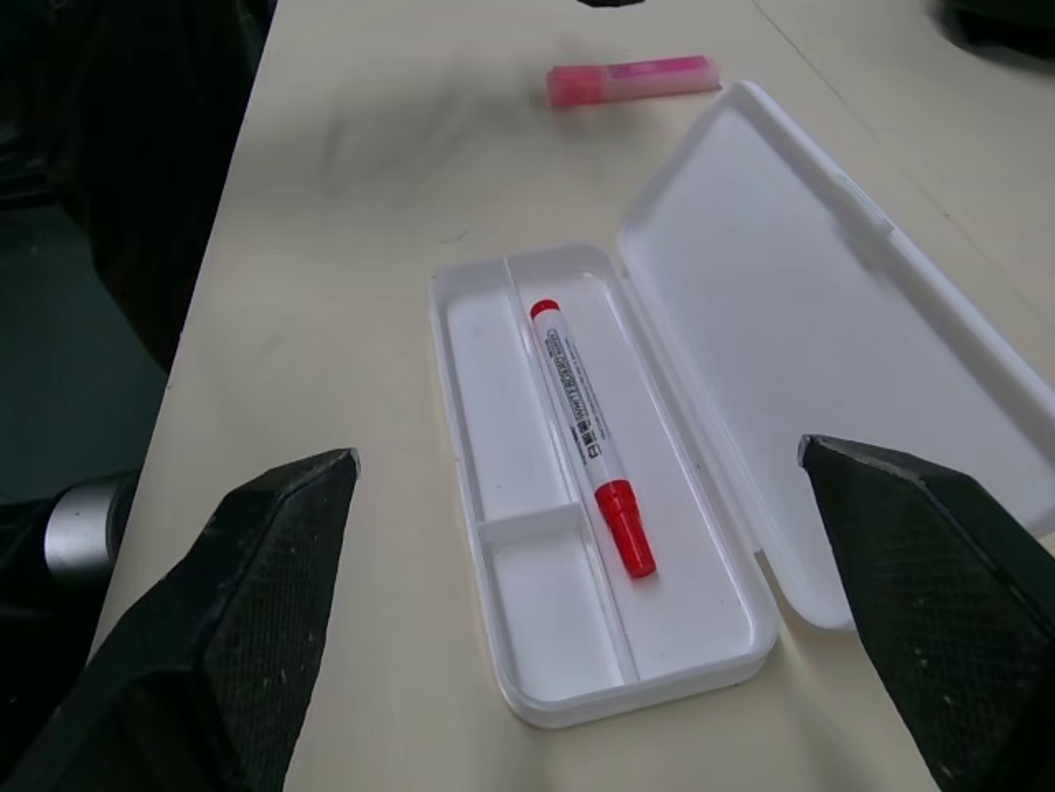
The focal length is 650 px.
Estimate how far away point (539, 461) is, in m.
0.24
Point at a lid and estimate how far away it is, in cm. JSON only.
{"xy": [788, 304], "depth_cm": 21.6}
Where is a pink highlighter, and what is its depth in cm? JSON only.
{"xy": [572, 86], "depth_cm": 40.2}
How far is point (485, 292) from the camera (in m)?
0.30
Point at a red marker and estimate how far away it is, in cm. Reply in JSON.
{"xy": [614, 494], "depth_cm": 22.2}
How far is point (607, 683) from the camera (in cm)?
19.3
